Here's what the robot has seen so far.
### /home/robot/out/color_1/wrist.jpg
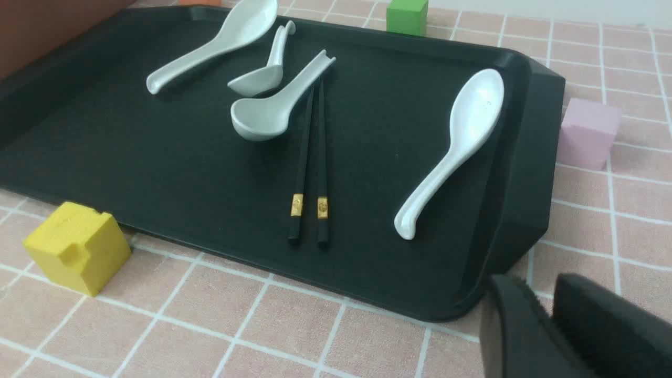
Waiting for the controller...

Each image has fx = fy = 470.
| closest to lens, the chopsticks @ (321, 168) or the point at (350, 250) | point at (350, 250) |
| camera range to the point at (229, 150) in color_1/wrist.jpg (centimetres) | 36.7 |
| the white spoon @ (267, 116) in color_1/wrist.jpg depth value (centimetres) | 38.5 |
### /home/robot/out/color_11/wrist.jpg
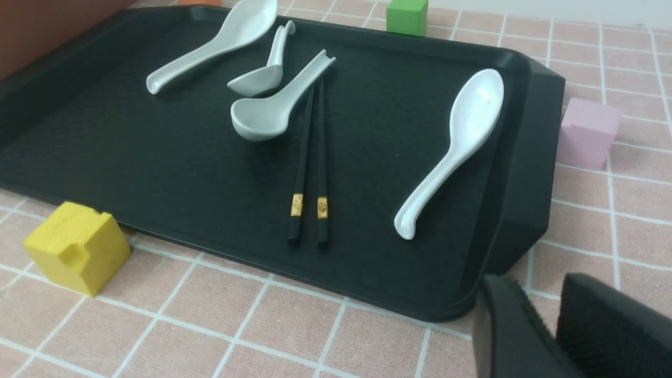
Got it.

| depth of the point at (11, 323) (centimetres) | 26.7 |
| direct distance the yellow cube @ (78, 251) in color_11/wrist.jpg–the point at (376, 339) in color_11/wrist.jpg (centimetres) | 17.1 |
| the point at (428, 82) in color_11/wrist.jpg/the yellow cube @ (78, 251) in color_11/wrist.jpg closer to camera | yellow cube @ (78, 251) in color_11/wrist.jpg |
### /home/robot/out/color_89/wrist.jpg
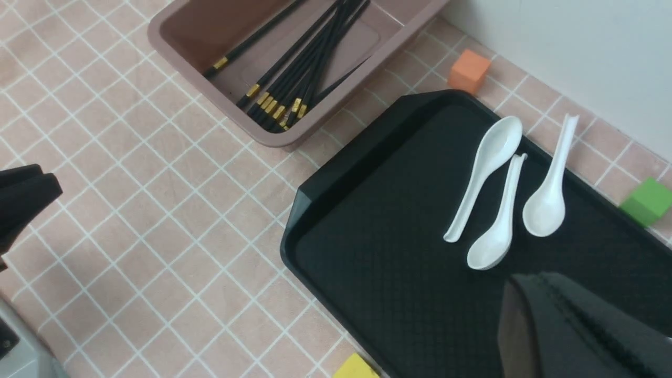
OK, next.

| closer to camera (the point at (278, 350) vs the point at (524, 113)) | point at (278, 350) |
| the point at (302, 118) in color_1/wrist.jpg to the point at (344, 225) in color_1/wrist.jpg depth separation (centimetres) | 8.7 |
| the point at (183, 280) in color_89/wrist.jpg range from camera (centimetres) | 51.3 |
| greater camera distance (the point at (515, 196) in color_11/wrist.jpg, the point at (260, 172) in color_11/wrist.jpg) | point at (260, 172) in color_11/wrist.jpg |
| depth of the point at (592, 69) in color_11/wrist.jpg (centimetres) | 43.2 |
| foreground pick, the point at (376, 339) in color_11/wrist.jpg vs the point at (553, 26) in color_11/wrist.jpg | point at (376, 339) in color_11/wrist.jpg |
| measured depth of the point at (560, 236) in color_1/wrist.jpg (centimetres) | 29.5 |
